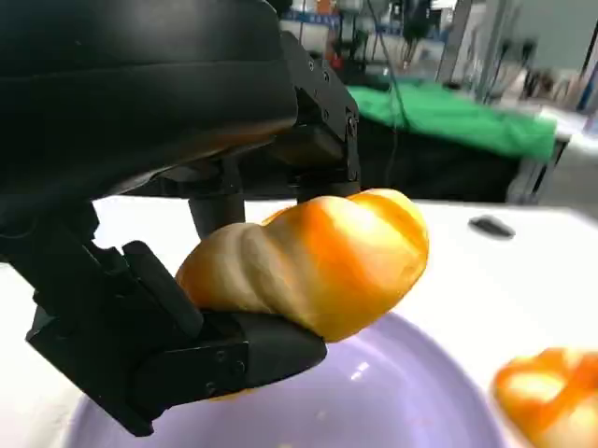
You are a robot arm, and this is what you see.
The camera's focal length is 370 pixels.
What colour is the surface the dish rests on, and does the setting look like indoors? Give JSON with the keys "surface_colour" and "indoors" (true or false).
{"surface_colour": "white", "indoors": true}
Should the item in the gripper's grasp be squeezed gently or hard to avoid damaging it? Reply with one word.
Gently
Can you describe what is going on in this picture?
A black gripper is holding a shiny, lumpy orange and yellow object above a round purple dish. Another orange object is partly in view at the lower right. The background is a blurry, cluttered room with a green cover draped over something.
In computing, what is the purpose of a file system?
Organizing and storing files on a drive
I want to know how far the point at [170, 412] is from the camera. Answer in a sentence.
The point at [170, 412] has a depth from the camera of 0.193 metres.
How far back from the lens is the green-covered table at pixel [467, 117]? Answer in a sentence.
The green-covered table at pixel [467, 117] appears at a camera distance of 0.764 metres.
